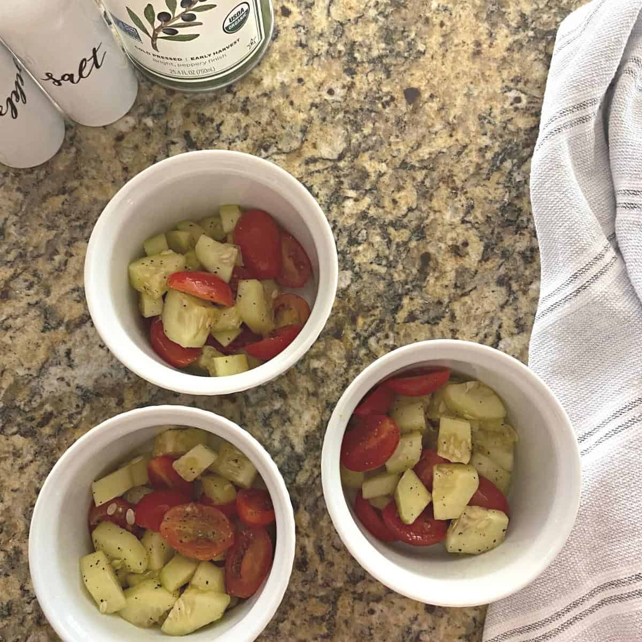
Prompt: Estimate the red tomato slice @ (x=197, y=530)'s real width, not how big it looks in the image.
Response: 0.8 inches

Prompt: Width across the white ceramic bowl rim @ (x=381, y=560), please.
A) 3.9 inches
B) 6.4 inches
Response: A) 3.9 inches

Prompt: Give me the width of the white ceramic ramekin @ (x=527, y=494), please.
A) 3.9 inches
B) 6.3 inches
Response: A) 3.9 inches

